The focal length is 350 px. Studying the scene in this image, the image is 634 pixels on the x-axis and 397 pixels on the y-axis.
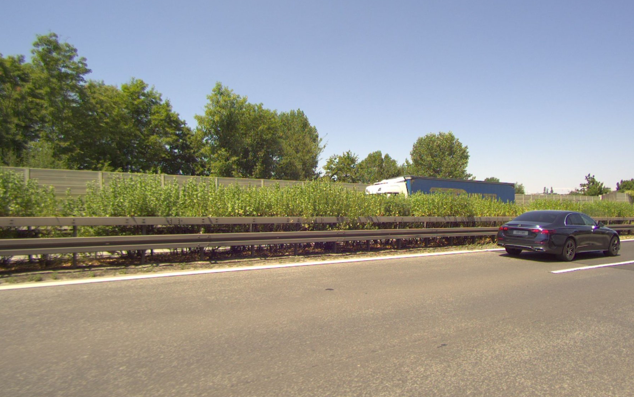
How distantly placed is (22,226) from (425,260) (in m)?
10.1

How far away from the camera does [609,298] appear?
5.65 meters

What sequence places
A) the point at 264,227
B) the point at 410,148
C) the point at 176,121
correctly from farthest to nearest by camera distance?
the point at 410,148
the point at 176,121
the point at 264,227

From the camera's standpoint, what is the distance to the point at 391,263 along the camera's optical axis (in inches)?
348

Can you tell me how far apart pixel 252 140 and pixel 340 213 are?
25527 millimetres

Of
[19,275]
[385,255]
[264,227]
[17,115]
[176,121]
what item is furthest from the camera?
[176,121]

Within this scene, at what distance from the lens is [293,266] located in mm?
8234

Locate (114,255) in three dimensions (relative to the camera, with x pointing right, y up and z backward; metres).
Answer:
(-5.50, -1.50, -9.66)

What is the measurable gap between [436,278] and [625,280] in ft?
12.9

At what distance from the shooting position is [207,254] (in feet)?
30.2

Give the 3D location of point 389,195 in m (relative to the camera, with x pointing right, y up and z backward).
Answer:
(2.64, 0.10, -12.61)

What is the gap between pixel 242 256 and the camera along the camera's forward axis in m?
9.35

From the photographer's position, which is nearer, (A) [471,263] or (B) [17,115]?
(A) [471,263]

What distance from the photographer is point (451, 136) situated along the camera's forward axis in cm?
5479

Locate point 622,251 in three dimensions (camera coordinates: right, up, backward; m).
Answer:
(6.60, -1.10, -7.40)

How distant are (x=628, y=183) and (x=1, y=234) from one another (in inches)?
4084

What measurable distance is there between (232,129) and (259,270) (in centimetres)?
2957

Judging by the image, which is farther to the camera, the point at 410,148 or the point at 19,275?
the point at 410,148

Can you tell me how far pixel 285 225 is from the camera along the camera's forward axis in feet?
37.0

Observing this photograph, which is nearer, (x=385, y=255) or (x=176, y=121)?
(x=385, y=255)

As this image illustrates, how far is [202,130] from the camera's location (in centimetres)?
3435

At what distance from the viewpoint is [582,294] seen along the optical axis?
232 inches

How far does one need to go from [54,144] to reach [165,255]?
27.2 meters
